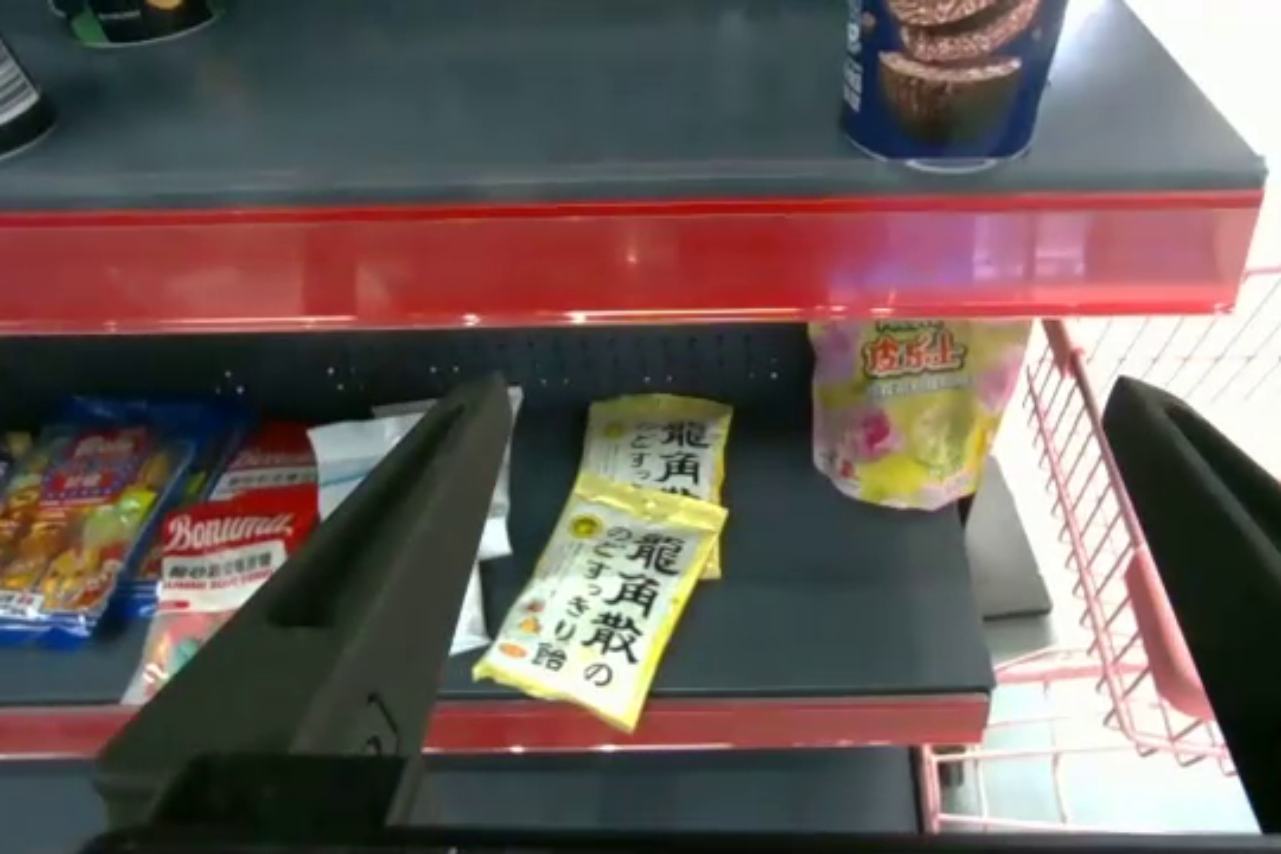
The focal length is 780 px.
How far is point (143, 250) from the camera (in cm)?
25.0
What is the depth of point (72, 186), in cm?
25.2
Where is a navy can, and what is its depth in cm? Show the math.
Position in the image: (950, 58)
Edge pixels: (845, 84), (1044, 84)
Size in pixels = 1044 - 845 = 199 px
Physical size ~ 6.0 cm
Distance from the camera = focal length * physical size / size in pixels = 780 * 6.0 / 199 = 23.5 cm
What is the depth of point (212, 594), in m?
0.615
